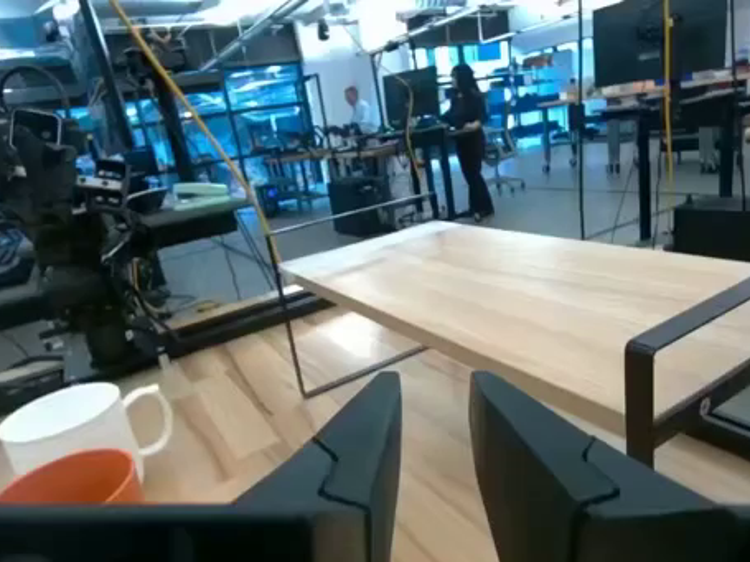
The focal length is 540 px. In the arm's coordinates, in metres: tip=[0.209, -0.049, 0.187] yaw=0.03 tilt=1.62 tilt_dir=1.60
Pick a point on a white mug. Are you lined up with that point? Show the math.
White mug: pixel (75, 426)
Spot straight below the gripper: below the picture
Error right in the picture ≈ -0.268 m
Error up in the picture ≈ 0.248 m
Picture right, in the arm's axes = (cos(yaw), sin(yaw)) = (cos(0.03), sin(0.03)) = (1.000, 0.030)
Picture up, in the arm's axes = (-sin(yaw), cos(yaw)) = (-0.030, 1.000)
Move = error right × picture right + error up × picture up = -0.268 × (1.000, 0.030) + 0.248 × (-0.030, 1.000) = (-0.275, 0.240) m
Goal = tip + move = (0.209, -0.049) + (-0.275, 0.240) = (-0.066, 0.191) m
Distance to move = √((-0.275)² + 0.240²) = 0.365 m
Lined up (within 0.02 m)? 0.365 ≥ 0.02, so no
